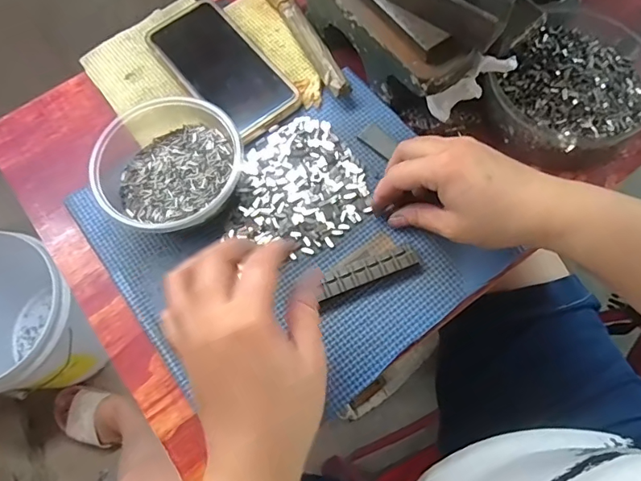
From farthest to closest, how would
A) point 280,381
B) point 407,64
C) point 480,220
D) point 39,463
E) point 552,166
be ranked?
point 39,463
point 552,166
point 407,64
point 480,220
point 280,381

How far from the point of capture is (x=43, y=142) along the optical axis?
0.452m

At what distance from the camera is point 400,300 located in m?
0.360

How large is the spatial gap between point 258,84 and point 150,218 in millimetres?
157

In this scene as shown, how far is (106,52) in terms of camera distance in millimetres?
472

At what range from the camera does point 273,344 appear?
24.0 centimetres

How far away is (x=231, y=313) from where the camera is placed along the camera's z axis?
0.812 feet

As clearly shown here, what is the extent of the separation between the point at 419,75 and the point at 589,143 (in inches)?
5.79

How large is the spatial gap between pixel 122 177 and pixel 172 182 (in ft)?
0.147

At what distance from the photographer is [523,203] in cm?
30.3

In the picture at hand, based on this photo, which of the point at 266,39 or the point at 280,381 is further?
the point at 266,39

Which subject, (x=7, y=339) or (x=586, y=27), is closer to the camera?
(x=586, y=27)

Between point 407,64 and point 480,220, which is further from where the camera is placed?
point 407,64

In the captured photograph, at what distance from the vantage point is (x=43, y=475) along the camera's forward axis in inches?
37.81

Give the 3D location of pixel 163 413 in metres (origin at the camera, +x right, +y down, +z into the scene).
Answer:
(-0.116, 0.128, 0.350)

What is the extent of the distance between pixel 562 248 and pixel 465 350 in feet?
0.635

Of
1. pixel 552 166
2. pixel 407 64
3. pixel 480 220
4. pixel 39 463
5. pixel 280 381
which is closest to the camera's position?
pixel 280 381

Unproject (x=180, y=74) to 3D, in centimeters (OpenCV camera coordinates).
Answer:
(-12.7, -15.1, 44.4)

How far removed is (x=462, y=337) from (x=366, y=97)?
0.828 feet

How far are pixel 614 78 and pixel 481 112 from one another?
11.3 cm

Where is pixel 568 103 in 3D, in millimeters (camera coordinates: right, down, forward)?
(202, -111, 384)

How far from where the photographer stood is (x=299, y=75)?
445 millimetres

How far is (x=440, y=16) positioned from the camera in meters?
0.346
